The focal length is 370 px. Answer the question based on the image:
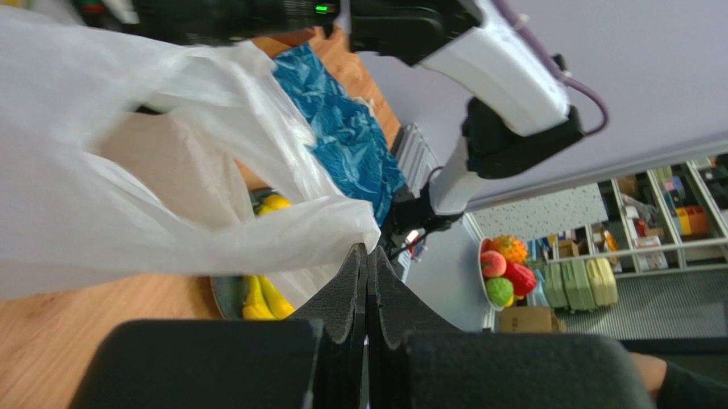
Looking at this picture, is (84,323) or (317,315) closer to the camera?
(317,315)

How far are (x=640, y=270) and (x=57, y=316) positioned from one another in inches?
188.15

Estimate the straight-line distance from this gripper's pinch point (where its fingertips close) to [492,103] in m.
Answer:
0.243

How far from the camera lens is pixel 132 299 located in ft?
1.130

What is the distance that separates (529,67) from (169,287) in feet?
1.300

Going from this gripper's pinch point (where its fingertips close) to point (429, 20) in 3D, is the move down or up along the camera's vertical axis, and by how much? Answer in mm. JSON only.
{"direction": "up", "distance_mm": 133}

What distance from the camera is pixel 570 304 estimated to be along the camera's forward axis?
3.954 metres

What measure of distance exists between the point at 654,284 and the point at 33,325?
15.952 feet

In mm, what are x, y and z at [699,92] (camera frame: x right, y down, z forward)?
(657, -231, 727)

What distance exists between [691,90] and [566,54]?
0.834 ft

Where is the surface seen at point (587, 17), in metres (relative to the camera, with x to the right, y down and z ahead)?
(0.414, -0.361, 0.692)

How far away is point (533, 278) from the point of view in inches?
40.27

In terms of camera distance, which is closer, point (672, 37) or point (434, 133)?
point (672, 37)

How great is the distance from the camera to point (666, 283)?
3.784 m

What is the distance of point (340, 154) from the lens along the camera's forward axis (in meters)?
0.614

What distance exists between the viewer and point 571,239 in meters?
4.216

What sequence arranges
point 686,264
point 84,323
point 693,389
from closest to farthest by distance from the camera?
point 84,323
point 693,389
point 686,264

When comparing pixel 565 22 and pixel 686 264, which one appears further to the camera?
pixel 686 264

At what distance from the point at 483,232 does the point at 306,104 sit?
82.4 centimetres

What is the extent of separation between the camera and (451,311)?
2.843 feet

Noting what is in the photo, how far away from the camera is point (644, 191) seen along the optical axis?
4229 mm

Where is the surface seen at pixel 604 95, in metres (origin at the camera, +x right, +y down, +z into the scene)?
(0.500, -0.239, 0.776)

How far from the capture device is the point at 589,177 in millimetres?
892

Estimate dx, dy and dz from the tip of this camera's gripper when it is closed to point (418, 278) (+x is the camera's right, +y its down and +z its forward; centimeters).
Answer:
(10.4, 12.9, 63.0)

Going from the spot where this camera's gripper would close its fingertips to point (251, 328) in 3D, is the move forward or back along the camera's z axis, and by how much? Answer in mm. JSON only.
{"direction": "back", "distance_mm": 116}

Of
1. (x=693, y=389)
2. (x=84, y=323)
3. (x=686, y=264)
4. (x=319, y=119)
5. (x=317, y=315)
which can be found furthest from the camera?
(x=686, y=264)

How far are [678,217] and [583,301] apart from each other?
1.343 metres
